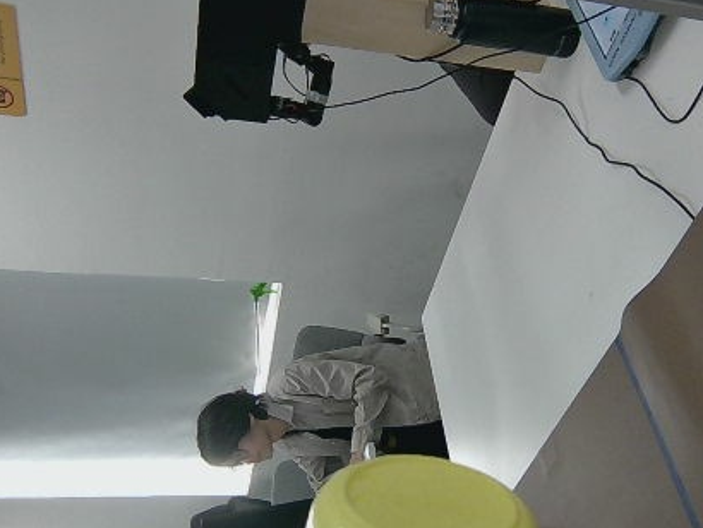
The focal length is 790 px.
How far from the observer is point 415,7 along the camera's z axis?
1187mm

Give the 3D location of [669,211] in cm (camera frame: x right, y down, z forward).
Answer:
(37.4, -6.2, 91.3)

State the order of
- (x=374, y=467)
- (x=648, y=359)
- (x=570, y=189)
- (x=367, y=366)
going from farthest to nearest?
(x=367, y=366) > (x=570, y=189) > (x=648, y=359) > (x=374, y=467)

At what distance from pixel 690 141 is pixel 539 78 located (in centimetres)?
44.1

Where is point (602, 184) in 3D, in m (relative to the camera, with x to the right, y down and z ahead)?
(0.344, -0.109, 1.069)

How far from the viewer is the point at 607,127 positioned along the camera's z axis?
3.501 ft

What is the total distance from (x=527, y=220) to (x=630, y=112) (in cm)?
32.2

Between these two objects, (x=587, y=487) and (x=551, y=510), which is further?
(x=551, y=510)

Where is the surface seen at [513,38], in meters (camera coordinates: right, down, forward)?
(0.238, -0.331, 1.156)

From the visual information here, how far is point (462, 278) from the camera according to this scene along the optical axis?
5.241 ft

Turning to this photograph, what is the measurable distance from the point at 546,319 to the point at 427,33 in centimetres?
47.6

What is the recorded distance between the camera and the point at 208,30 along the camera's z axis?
1.192 meters

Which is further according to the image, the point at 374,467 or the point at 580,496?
the point at 580,496

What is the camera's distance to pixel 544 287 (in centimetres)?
122.7

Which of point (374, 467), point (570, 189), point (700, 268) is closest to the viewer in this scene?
point (374, 467)

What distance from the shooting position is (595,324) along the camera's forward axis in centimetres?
106.5

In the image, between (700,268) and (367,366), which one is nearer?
(700,268)

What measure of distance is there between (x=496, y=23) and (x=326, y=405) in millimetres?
1606

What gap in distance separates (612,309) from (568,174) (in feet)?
0.807

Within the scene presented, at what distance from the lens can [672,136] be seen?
918mm

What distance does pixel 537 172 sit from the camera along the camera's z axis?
4.178 feet

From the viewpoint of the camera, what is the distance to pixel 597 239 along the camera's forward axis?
1075mm

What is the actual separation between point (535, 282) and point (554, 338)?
0.112 metres
